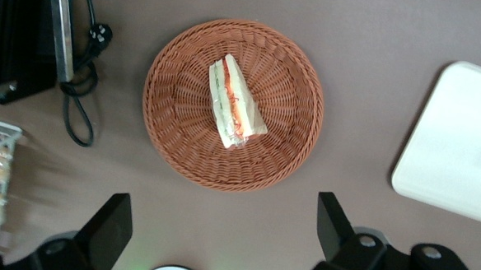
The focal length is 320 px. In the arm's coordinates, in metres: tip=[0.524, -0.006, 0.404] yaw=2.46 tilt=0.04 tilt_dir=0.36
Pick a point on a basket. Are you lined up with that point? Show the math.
Basket: at (278, 73)
Spot straight below the gripper: (262, 74)
Error right in the picture ≈ 0.028 m
Error up in the picture ≈ 0.001 m
Picture right, in the arm's axes = (cos(yaw), sin(yaw)) = (cos(2.46), sin(2.46)) = (-0.777, 0.630)
Picture up, in the arm's axes = (-sin(yaw), cos(yaw)) = (-0.630, -0.777)
Move = error right * picture right + error up * picture up = 0.028 * (-0.777, 0.630) + 0.001 * (-0.630, -0.777) = (-0.022, 0.017) m
Target = tip + move = (0.524, -0.006) + (-0.022, 0.017) = (0.502, 0.011) m
Length of the move = sqrt((-0.022)^2 + 0.017^2) = 0.028 m
Lined up (within 0.02 m)? 0.028 >= 0.02, so no
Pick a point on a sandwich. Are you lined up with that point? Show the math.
Sandwich: at (240, 123)
Spot straight below the gripper: (262, 74)
Error right in the picture ≈ -0.029 m
Error up in the picture ≈ -0.057 m
Picture right, in the arm's axes = (cos(yaw), sin(yaw)) = (cos(2.46), sin(2.46)) = (-0.777, 0.630)
Picture up, in the arm's axes = (-sin(yaw), cos(yaw)) = (-0.630, -0.777)
Move = error right * picture right + error up * picture up = -0.029 * (-0.777, 0.630) + (-0.057) * (-0.630, -0.777) = (0.058, 0.026) m
Target = tip + move = (0.524, -0.006) + (0.058, 0.026) = (0.582, 0.020) m
Length of the move = sqrt(0.058^2 + 0.026^2) = 0.064 m
Lined up (within 0.02 m)? 0.064 >= 0.02, so no
